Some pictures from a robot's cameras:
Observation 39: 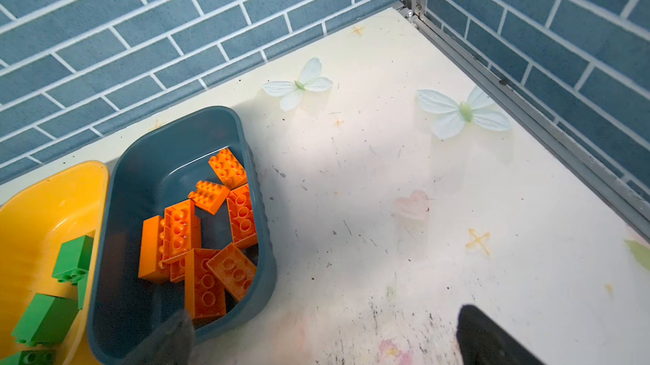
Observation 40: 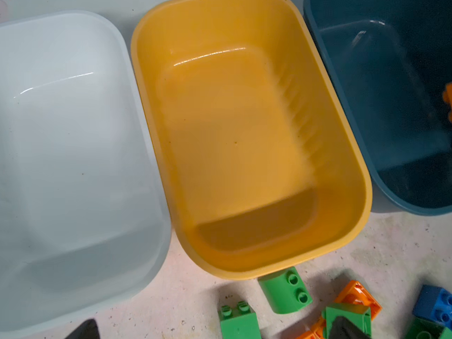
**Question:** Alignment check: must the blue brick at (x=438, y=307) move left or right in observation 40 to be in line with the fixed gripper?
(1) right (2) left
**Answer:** 2

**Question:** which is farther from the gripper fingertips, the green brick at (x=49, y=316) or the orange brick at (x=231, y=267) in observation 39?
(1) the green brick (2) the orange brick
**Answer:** 1

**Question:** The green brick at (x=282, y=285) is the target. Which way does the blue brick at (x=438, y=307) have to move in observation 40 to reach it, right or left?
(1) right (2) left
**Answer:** 2

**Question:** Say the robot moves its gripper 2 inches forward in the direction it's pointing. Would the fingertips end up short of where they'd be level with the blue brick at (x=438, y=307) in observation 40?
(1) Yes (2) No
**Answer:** 1

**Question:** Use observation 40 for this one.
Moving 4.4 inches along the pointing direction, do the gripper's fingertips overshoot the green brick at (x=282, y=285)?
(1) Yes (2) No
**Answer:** 1

